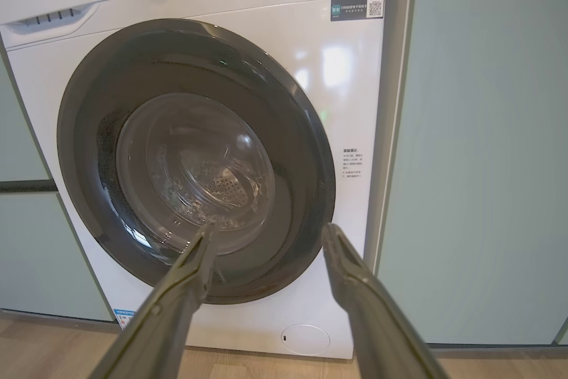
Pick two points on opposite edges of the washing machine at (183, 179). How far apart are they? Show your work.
True span ~ 59.5 cm
Edges: (53, 179), (369, 179)
Apparent span = 369 - 53 = 316 px
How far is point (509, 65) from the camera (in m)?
0.36
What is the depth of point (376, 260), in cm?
50.0
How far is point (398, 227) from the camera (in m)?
0.47
